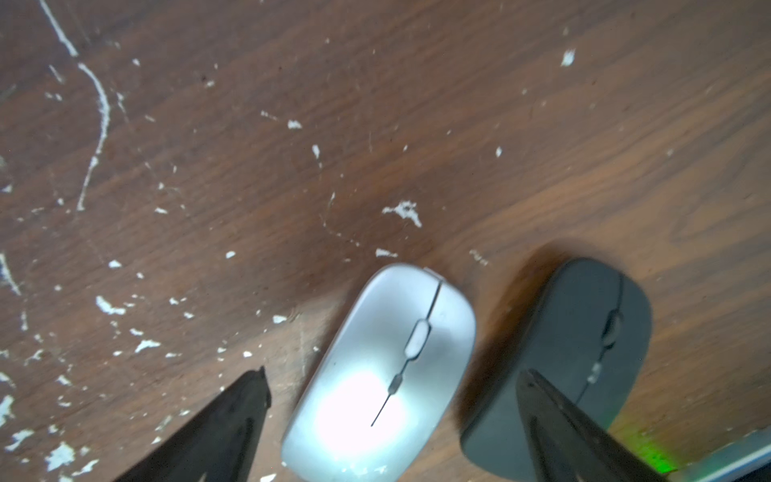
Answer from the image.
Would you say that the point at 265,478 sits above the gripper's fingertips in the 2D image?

No

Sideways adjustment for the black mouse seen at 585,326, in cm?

Right by 9 cm

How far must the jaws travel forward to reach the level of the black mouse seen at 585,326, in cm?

About 3 cm

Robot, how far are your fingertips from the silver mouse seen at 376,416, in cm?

About 3 cm

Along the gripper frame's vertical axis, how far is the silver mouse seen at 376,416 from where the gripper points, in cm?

Down by 3 cm

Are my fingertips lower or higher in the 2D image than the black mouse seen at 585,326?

Lower

